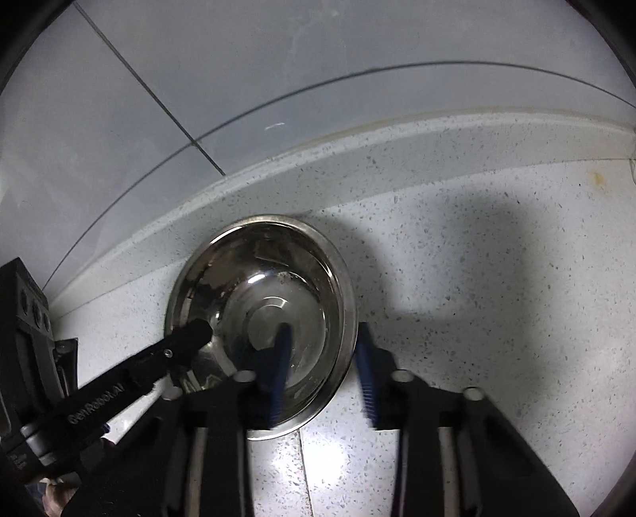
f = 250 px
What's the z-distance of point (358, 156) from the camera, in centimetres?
Depth: 16.3 centimetres.
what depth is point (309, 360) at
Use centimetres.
I'd say 13.3 centimetres.
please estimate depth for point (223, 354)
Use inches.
Roughly 5.7 inches from the viewpoint.
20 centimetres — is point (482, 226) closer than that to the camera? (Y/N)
Y
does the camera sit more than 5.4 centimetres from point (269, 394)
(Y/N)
Y
